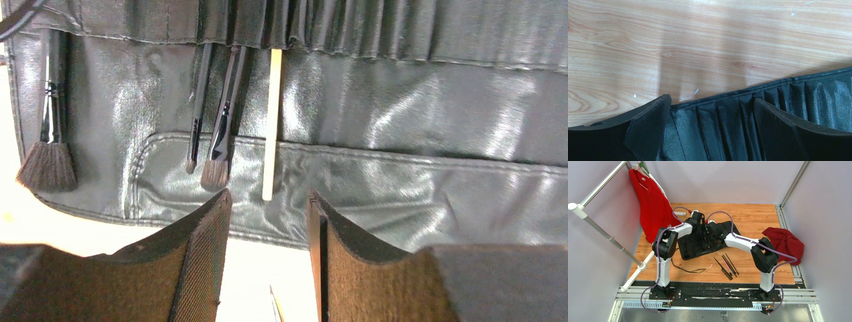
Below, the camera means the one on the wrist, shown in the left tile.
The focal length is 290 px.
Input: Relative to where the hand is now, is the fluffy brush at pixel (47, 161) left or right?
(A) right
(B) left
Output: B
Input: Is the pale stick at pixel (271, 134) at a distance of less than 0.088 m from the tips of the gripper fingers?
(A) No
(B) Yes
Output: B
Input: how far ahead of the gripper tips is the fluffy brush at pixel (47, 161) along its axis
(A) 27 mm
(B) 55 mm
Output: B
